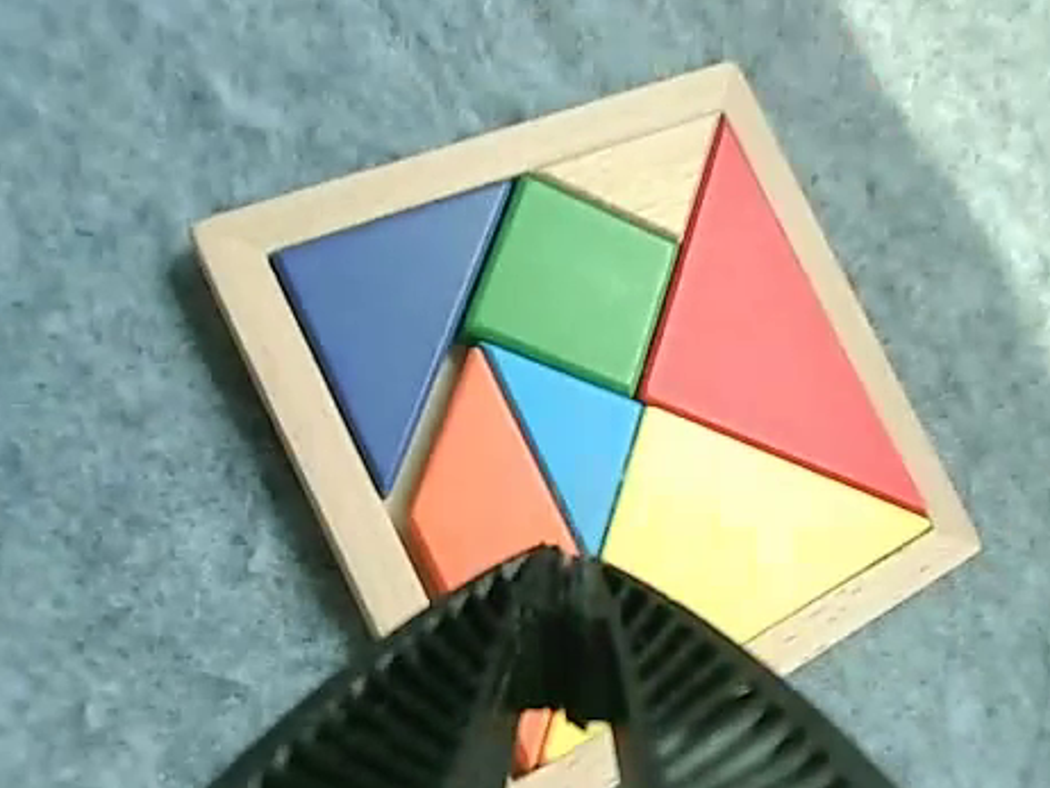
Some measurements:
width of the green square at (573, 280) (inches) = 1.4
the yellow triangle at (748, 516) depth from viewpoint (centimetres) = 20.2
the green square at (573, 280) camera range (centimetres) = 20.1
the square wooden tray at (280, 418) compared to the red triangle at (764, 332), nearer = square wooden tray
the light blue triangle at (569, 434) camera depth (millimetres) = 192
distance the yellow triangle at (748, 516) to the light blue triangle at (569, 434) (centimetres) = 4.0
